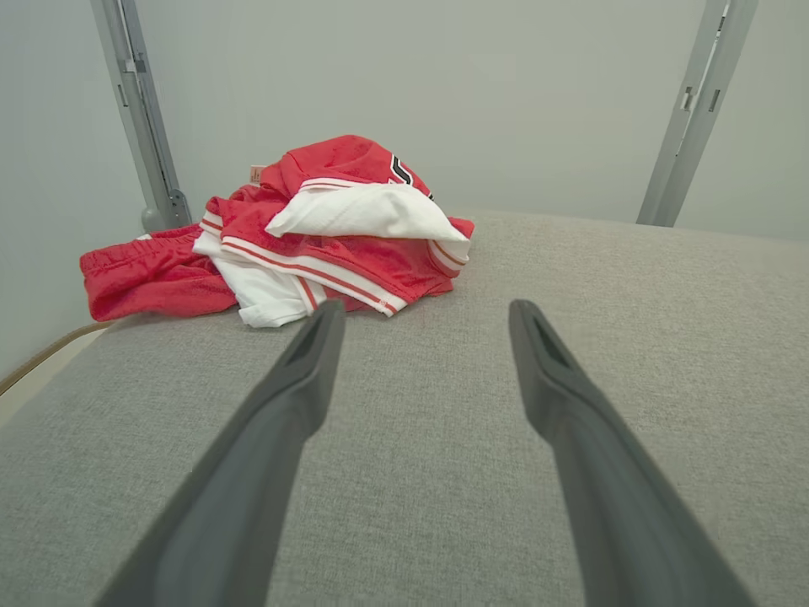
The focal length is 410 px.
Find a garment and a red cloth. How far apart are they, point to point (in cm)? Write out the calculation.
Garment: at (338, 230), depth ≈ 29.9 cm
Red cloth: at (147, 276), depth ≈ 32.4 cm
Offset in the image plane ≈ 16.0 cm
Depth offset = 32.4 − 29.9 = 2.5 cm
Straight-line distance = √(offset in the image plane² + depth offset²) = √(16.0² + 2.5²) = 16.2 cm
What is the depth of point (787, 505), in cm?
20.1
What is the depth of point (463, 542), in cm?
19.2
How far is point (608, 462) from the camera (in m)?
0.065
